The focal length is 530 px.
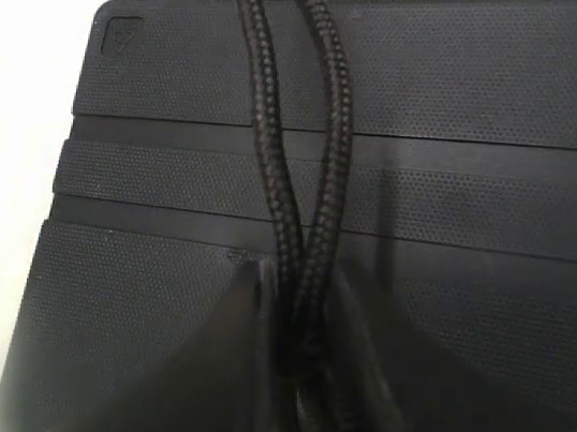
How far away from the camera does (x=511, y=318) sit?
0.172 meters

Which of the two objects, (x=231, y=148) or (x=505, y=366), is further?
(x=231, y=148)

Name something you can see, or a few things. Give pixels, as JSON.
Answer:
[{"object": "thin black braided cord", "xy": [339, 113]}]

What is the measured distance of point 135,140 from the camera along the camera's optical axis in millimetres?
233

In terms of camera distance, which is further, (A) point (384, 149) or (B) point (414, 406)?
(A) point (384, 149)

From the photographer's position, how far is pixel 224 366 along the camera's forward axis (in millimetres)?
75

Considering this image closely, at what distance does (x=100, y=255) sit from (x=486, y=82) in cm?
16.9

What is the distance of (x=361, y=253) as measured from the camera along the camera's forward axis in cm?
18.9

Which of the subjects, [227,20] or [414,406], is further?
[227,20]

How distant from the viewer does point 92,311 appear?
22.6 centimetres

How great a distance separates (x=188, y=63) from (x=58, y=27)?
0.506ft

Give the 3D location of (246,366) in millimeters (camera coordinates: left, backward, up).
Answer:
(6, -75, -21)

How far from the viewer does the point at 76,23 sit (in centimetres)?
32.9

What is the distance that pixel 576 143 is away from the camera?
173 millimetres

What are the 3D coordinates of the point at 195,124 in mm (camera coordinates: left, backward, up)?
(40, -224, 39)

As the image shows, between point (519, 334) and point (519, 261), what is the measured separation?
0.023 meters

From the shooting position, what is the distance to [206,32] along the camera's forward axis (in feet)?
0.747
